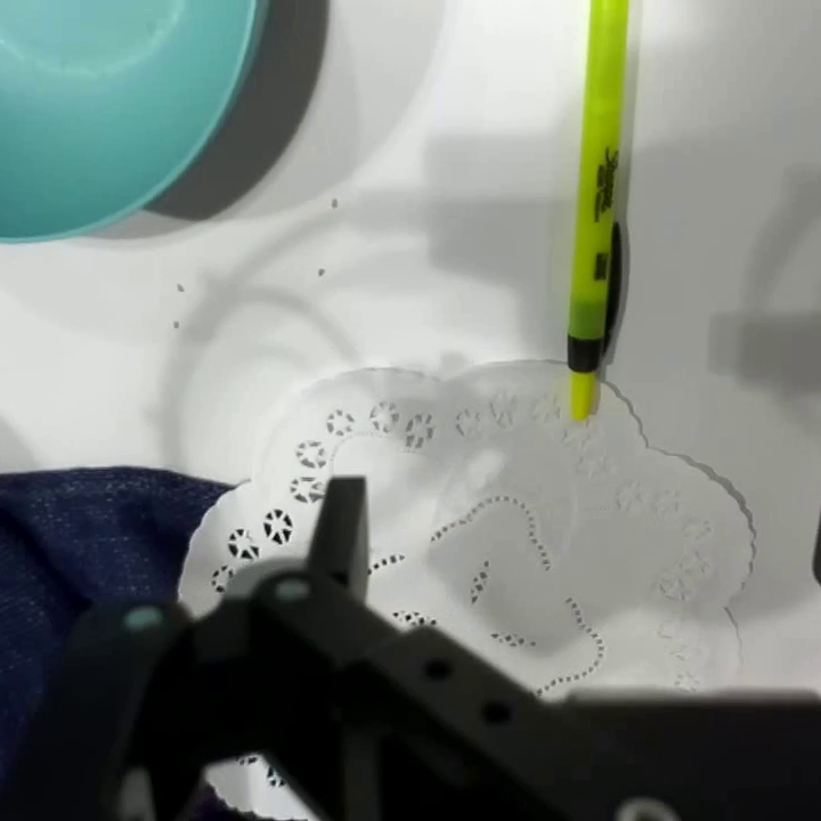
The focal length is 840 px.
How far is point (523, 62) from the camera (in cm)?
27.2
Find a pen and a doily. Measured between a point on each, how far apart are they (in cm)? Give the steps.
Pen: at (599, 205), depth ≈ 28.6 cm
Doily: at (512, 546), depth ≈ 35.5 cm
Gap across the image ≈ 13.0 cm
Depth gap = 35.5 - 28.6 = 6.9 cm
Total distance = √(gap across the image² + depth gap²) = √(13.0² + 6.9²) = 14.7 cm
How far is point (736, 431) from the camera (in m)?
0.327
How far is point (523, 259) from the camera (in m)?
0.302
